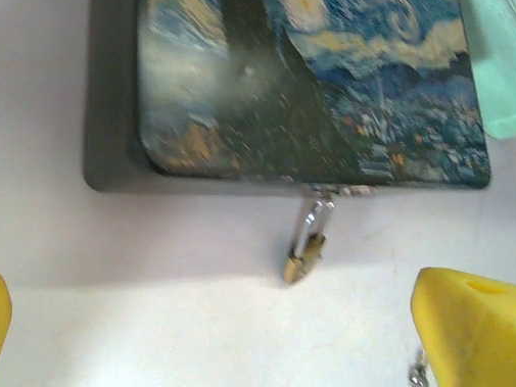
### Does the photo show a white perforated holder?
No.

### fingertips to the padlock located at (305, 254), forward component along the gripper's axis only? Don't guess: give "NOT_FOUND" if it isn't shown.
Approximately 4.9 in.

